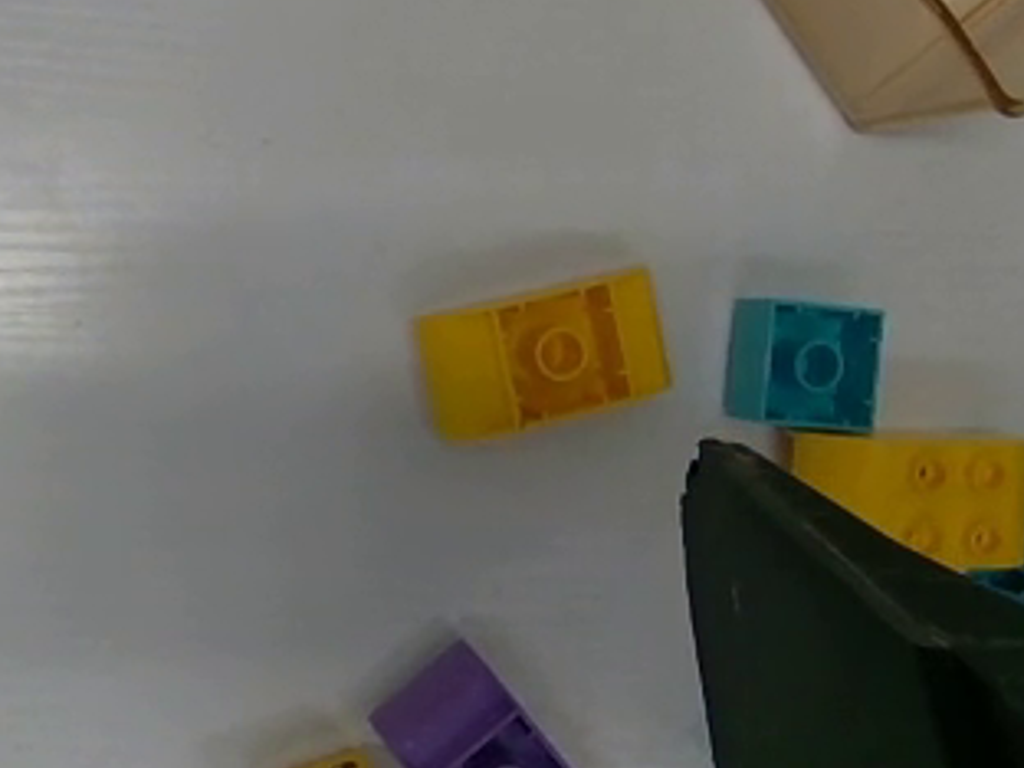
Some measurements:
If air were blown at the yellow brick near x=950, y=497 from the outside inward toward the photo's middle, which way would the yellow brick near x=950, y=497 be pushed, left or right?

Left

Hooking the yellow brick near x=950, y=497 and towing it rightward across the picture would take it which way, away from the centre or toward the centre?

Away from the centre

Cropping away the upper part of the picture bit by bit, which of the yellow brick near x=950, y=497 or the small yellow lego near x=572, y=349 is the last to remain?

The yellow brick

